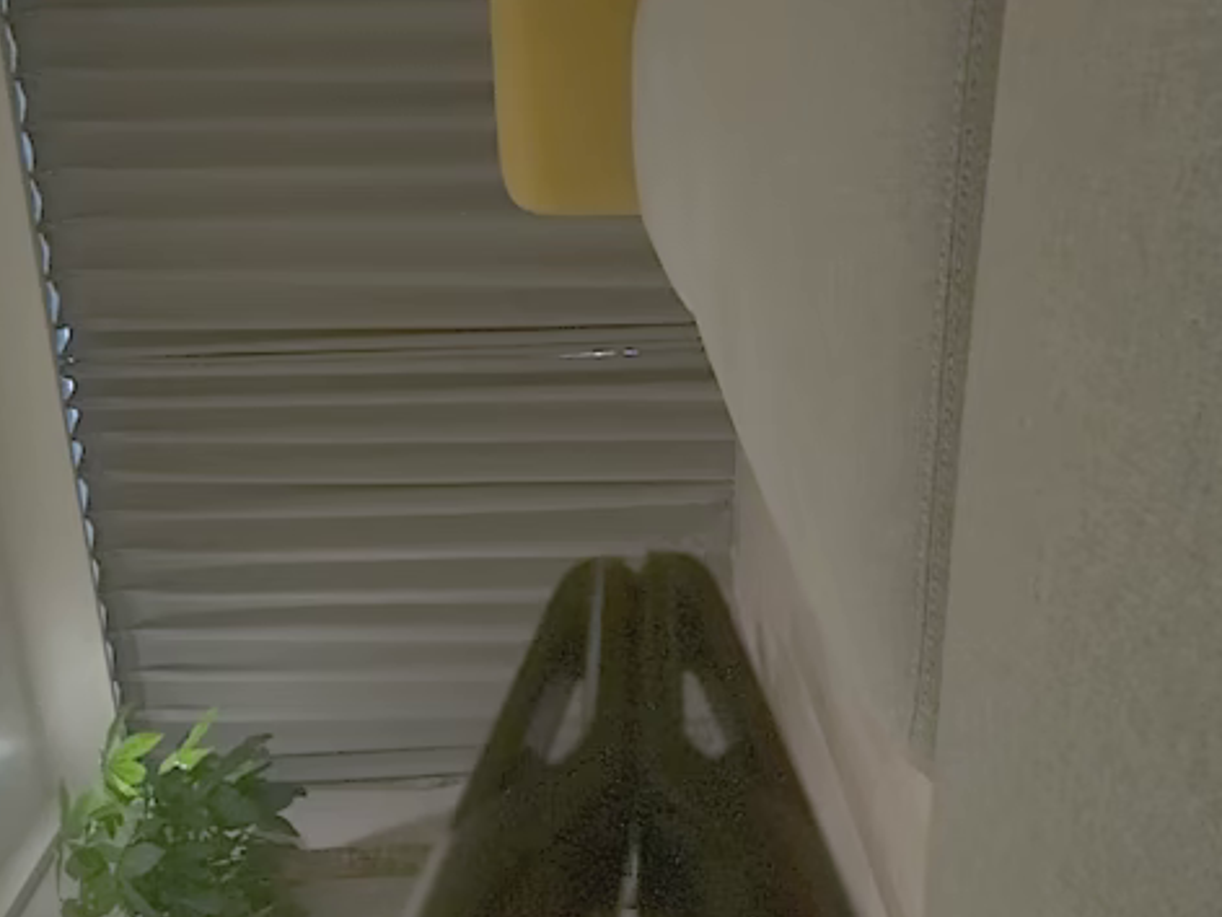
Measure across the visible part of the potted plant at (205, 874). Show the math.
Actual size ≈ 59.3 cm
Endpoints: (58, 883), (288, 870)
Size in the image = √((288 − 58)² + (883 − 870)²) = 230 px
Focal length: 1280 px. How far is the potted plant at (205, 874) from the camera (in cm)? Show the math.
Depth = focal length × actual size ÷ size in the image = 1280 × 59.3 ÷ 230 = 330.0 cm
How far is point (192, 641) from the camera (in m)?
4.00
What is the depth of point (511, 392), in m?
3.79
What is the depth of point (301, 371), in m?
3.73
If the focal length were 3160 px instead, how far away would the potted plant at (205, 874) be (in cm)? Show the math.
Depth = focal length × actual size ÷ size in the image = 3160 × 59.3 ÷ 230 = 814.7 cm
